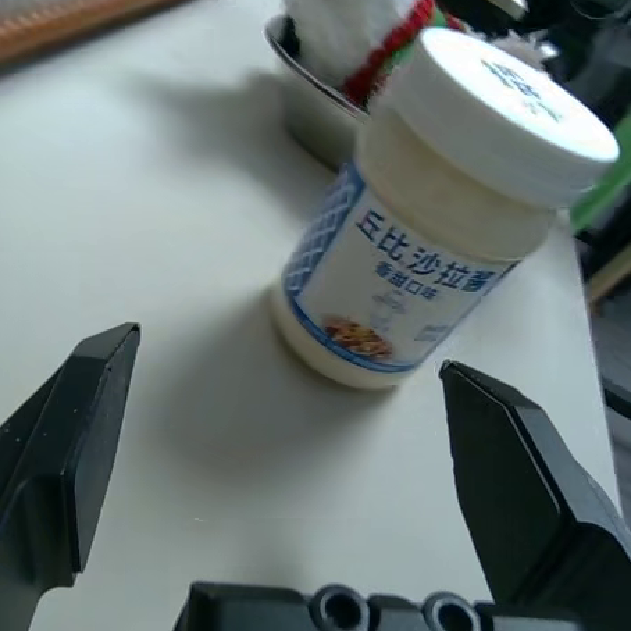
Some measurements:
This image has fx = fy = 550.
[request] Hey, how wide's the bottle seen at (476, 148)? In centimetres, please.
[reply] Roughly 5.1 centimetres.
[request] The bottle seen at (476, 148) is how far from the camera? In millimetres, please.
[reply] Roughly 127 millimetres.
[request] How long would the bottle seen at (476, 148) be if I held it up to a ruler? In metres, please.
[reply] Roughly 0.107 metres.
